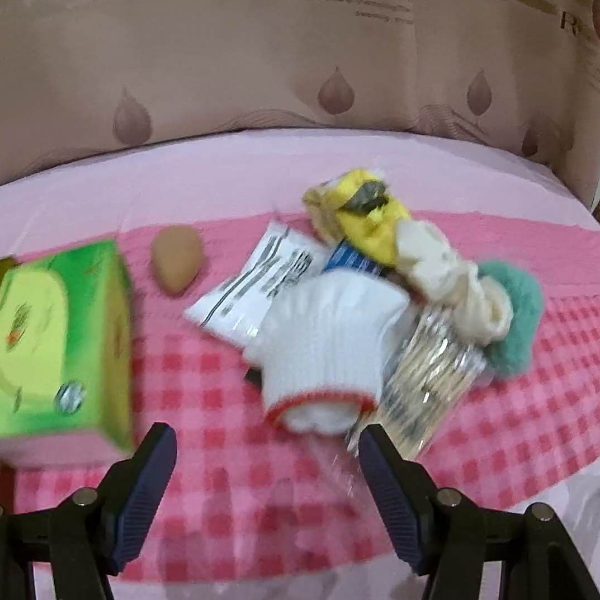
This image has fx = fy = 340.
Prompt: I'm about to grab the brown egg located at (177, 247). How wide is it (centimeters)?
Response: It's about 4cm across.

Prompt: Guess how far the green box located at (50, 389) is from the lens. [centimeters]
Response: 14cm from the camera.

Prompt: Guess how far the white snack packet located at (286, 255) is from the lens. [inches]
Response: Looks like 10in.

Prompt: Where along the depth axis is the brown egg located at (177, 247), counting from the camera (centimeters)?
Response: Roughly 24cm.

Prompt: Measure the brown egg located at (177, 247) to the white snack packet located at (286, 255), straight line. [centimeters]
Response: About 8cm.

